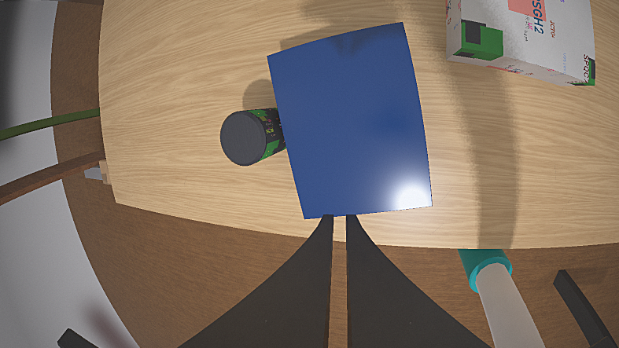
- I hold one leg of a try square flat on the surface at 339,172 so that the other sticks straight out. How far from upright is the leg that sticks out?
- 0°
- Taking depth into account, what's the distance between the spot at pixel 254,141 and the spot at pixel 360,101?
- 0.140 metres
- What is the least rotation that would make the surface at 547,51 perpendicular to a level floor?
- 90°
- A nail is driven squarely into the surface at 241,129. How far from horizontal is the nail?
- 90°
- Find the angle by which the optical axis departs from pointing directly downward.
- 25°
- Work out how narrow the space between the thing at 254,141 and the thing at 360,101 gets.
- 0.011 metres
